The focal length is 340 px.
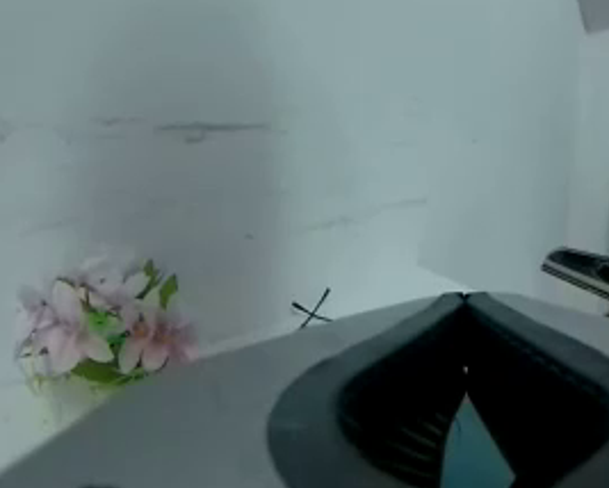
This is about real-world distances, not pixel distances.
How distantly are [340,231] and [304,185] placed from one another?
0.109 m

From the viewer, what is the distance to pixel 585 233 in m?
1.143

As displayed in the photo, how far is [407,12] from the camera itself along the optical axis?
511 millimetres

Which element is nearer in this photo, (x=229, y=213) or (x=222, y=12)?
(x=222, y=12)

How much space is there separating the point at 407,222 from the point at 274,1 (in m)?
0.463

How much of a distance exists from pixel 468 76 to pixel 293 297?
0.577m

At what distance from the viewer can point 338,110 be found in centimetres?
52.6

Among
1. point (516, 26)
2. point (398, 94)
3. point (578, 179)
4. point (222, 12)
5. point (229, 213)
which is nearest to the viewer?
point (222, 12)

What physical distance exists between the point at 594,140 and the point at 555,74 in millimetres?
403

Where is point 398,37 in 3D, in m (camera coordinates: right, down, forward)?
(0.144, -0.360, 0.523)

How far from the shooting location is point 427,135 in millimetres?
632

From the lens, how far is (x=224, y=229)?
51.0 centimetres

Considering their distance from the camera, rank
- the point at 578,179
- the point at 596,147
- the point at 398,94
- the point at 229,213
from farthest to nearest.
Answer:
the point at 578,179 > the point at 596,147 > the point at 398,94 > the point at 229,213

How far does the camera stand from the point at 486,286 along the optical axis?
2.962 feet

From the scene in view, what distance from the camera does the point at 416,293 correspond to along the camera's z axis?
746 mm

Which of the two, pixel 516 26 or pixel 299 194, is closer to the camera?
pixel 299 194

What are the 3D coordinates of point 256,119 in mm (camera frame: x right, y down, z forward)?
(-72, -164, 475)

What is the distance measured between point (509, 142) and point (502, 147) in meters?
0.035

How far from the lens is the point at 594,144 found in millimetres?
996

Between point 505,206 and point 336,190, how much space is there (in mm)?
569

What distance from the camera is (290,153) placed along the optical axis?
517 mm

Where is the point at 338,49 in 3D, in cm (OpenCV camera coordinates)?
(3.5, -29.6, 48.6)
